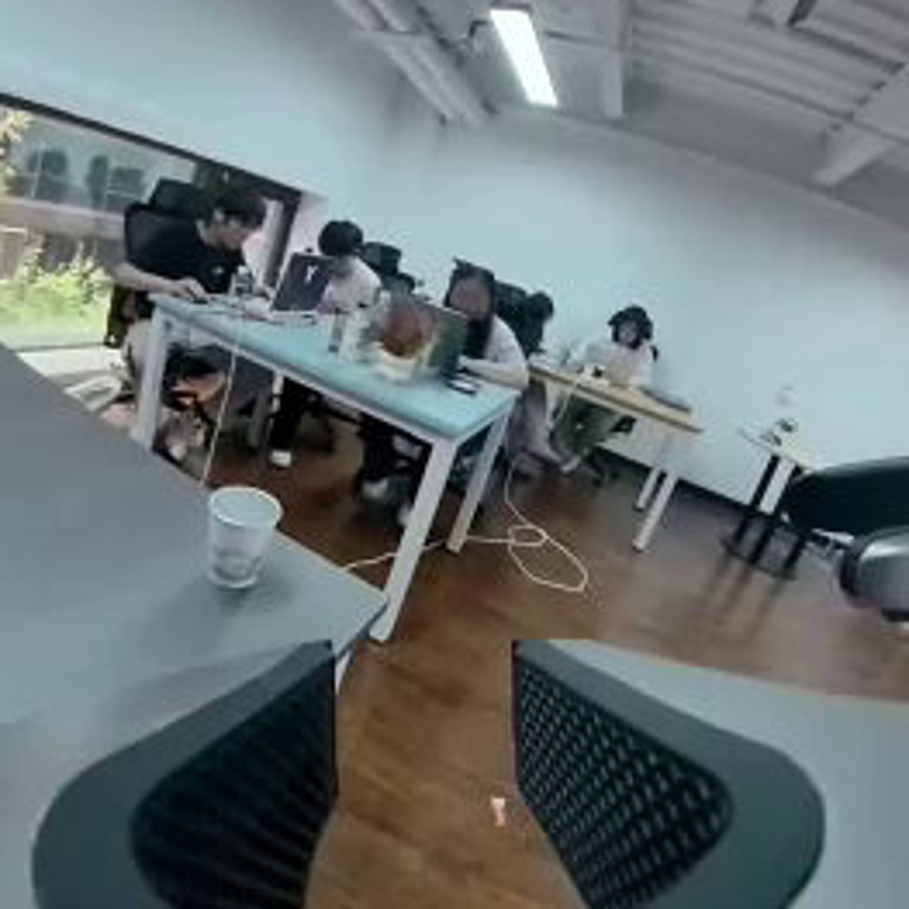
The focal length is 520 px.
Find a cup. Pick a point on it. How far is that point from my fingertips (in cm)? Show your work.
Where the fingertips would meet: pixel (469, 624), depth ≈ 11.0 cm
Cup: pixel (243, 533), depth ≈ 49.7 cm
Forward = object depth - fingertip depth = 49.7 - 11.0 = 38.7 cm
Right of the fingertips ≈ -20.0 cm
Down from the fingertips ≈ 9.7 cm
Total distance = sqrt(forward^2 + right^2 + down^2) = sqrt(38.7^2 + (-20.0)^2 + 9.7^2) = 44.6 cm
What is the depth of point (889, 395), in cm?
371.1
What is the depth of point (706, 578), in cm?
270.7
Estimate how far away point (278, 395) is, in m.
2.535
